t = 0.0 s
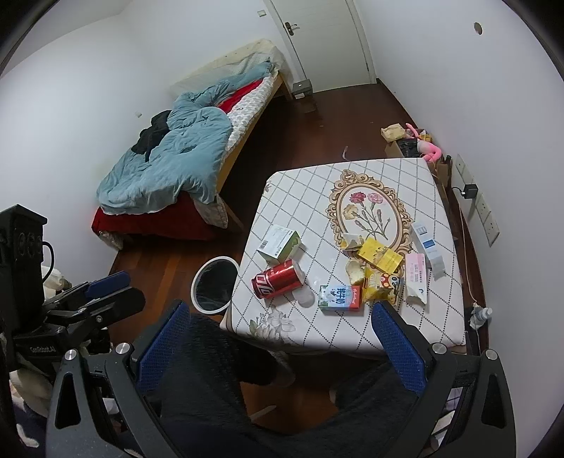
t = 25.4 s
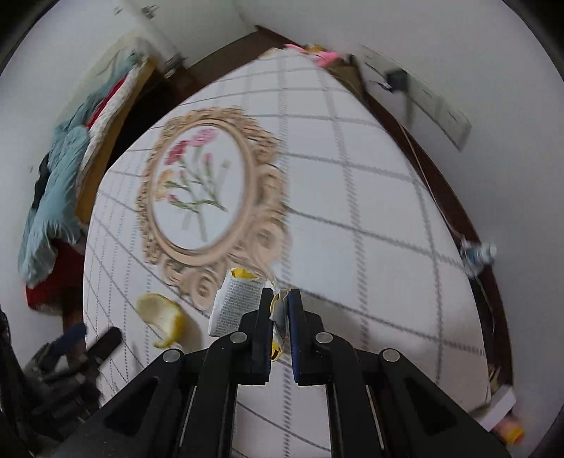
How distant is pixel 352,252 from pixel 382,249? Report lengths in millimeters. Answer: I'd say 22 millimeters.
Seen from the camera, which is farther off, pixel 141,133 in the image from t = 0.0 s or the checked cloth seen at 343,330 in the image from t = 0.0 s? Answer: Pixel 141,133 in the image from t = 0.0 s sits farther back.
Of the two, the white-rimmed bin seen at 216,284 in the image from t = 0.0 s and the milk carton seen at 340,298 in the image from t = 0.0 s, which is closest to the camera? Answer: the milk carton
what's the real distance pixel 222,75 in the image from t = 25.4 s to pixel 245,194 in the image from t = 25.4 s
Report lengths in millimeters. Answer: roughly 1673 millimeters
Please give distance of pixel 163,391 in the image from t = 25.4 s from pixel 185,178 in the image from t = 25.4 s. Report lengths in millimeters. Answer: It's about 256 millimeters.
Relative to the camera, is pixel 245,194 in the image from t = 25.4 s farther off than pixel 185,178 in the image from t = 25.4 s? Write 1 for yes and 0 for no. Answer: 0
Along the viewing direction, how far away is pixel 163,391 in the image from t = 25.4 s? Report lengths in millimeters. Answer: Estimated at 43 millimeters.
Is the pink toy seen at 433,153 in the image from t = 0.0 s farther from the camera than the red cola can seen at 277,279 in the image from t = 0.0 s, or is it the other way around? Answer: I'd go with the pink toy.
